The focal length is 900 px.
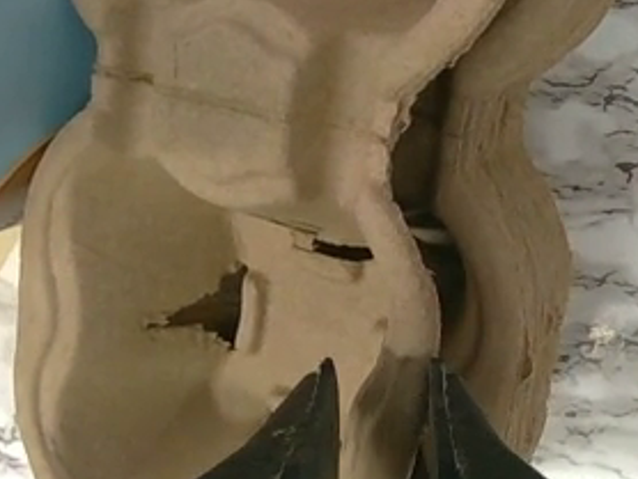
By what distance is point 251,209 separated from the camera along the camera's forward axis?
176 millimetres

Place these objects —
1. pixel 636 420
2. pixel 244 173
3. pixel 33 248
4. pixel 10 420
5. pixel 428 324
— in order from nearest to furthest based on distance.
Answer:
pixel 428 324, pixel 244 173, pixel 33 248, pixel 636 420, pixel 10 420

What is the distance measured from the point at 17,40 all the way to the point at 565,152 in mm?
140

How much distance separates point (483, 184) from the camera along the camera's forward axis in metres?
0.164

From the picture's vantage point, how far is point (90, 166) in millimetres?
187

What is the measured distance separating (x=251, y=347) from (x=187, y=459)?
3.1cm

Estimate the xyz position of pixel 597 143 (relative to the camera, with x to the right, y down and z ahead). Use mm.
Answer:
(74, -26, 235)

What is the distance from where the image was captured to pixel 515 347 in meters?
0.165

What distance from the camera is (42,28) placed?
17.5 cm

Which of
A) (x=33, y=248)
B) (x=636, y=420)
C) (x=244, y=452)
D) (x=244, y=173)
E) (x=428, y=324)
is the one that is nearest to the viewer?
(x=244, y=452)

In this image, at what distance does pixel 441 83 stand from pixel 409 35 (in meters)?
0.012

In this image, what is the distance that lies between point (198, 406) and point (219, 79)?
3.58 inches

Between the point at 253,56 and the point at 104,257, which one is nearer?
the point at 253,56

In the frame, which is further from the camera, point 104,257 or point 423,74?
point 104,257

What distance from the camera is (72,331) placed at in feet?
0.646

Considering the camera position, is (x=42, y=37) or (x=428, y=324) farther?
(x=42, y=37)

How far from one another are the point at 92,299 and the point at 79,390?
0.021 m

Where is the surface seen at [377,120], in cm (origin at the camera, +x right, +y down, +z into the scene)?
(1.0, -2.0, 15.6)

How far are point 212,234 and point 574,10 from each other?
97 mm

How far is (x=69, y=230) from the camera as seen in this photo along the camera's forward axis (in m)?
0.190

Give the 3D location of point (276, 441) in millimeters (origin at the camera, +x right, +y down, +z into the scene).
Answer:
(-5, 25, 111)

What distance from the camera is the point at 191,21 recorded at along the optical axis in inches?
6.87

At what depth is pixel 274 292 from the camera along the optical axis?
220 mm
